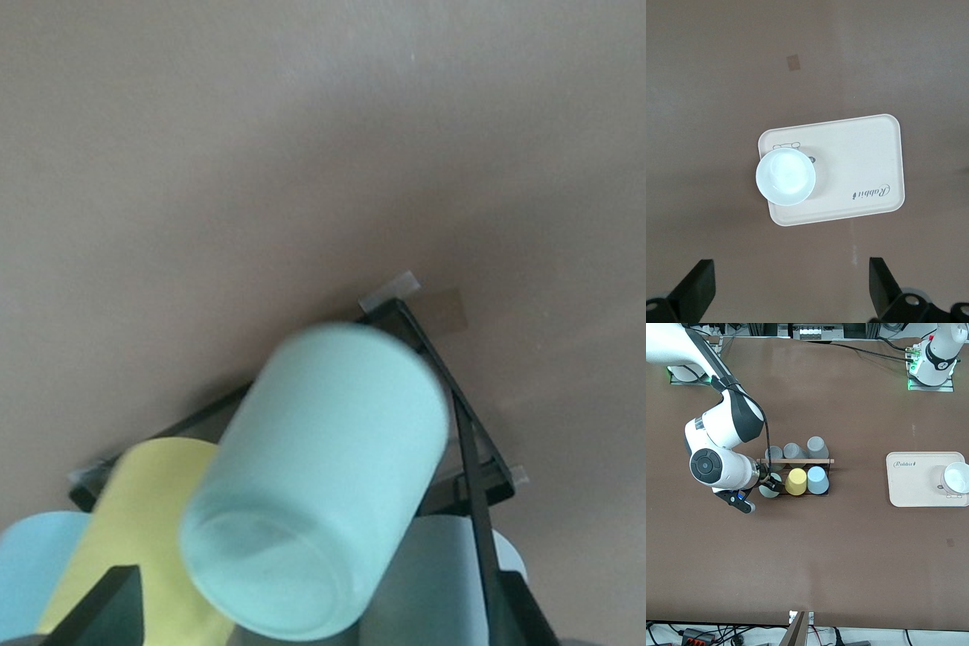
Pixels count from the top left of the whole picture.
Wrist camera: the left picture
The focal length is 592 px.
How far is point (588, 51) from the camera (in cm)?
24.0
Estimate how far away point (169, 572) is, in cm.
19.4
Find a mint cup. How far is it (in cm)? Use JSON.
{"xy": [319, 480], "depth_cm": 16.7}
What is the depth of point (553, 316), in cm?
29.2
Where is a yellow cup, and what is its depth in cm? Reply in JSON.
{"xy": [151, 511], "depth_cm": 20.7}
